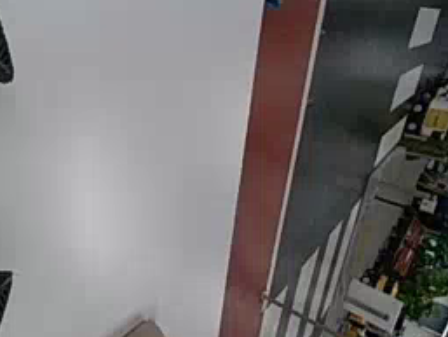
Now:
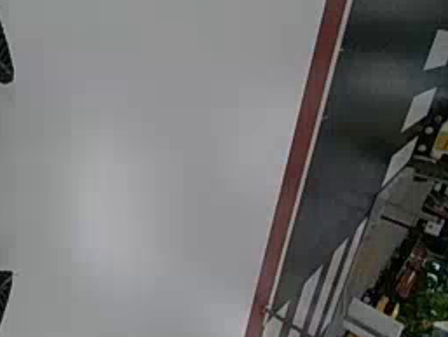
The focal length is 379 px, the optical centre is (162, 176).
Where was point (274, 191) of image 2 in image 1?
[236, 171]
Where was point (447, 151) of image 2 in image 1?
[436, 127]
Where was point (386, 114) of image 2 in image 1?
[373, 94]
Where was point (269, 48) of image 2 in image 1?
[210, 25]
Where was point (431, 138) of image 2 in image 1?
[420, 116]
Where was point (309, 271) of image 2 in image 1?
[305, 255]
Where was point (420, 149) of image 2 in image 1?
[410, 127]
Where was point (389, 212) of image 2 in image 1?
[383, 192]
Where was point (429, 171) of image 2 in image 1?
[421, 149]
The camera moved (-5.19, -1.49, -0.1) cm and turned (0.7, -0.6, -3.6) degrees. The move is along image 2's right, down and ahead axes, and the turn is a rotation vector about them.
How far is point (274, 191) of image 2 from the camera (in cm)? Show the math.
Match in image 1: (236, 171)
Lens distortion: small
Corrected for the turn = (236, 171) rotated by (-0.7, 0.6, 3.6) degrees = (240, 180)
Disparity in x = 240 - 274 = -34 px
Pixels from centre = 240 - 162 = 78 px
Depth = (focal length × move right - pixels from centre × move ahead) / disparity = (379 × (-5.19) - 78 × (-0.1)) / (-34) = (-1967.01 - (-7.8)) / (-34) = -1959.21 / (-34) = 57.6 cm
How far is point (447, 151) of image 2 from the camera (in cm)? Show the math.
Match in image 1: (436, 127)
Lens distortion: small
Corrected for the turn = (436, 127) rotated by (-0.7, 0.6, 3.6) degrees = (444, 149)
Disparity in x = 444 - 447 = -3 px, too small to triangulate
Depth ≈ 712.1 cm
